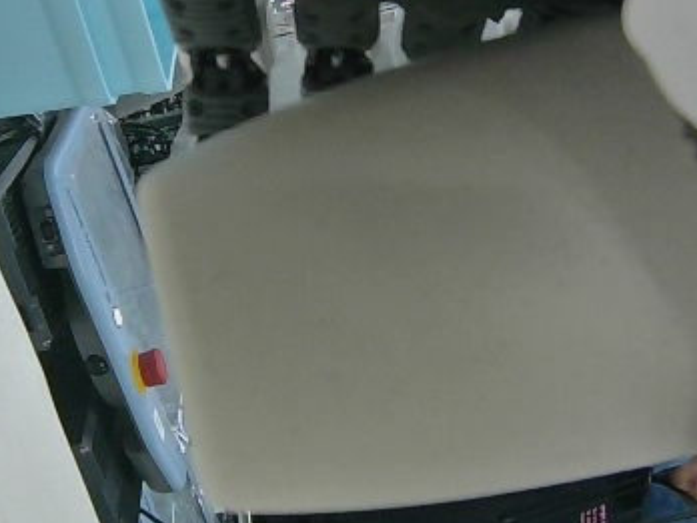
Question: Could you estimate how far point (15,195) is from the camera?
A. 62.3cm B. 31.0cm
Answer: A.

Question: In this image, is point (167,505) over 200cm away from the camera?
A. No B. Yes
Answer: A.

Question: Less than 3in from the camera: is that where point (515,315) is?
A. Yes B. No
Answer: B.

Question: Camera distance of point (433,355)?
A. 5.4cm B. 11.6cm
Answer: B.

